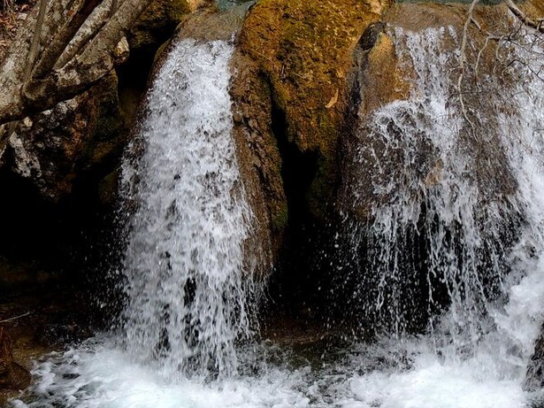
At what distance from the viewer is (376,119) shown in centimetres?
724

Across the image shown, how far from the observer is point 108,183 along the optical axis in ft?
25.7

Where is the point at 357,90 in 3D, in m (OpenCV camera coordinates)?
(0.91, -1.19, 7.40)

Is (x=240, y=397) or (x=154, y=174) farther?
(x=154, y=174)

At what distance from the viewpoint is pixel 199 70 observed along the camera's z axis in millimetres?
7713

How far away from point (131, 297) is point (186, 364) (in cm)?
106

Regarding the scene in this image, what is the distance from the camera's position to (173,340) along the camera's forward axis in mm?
7165

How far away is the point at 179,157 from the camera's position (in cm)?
748

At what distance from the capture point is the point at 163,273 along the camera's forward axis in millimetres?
7350

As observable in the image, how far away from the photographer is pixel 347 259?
724 centimetres

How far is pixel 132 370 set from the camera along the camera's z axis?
7042mm

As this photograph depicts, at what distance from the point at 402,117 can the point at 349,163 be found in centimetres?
74

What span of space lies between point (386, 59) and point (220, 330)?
11.2ft

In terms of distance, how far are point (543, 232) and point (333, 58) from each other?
2879mm

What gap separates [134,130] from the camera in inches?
305

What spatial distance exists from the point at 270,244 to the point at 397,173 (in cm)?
152

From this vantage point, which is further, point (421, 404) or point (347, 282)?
point (347, 282)

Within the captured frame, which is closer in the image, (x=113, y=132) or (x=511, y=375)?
(x=511, y=375)

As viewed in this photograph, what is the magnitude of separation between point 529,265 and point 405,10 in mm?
3336

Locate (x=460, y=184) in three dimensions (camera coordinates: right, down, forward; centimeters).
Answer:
(194, -19, 714)

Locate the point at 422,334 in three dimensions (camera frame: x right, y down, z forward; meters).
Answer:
(1.56, 1.35, 7.08)
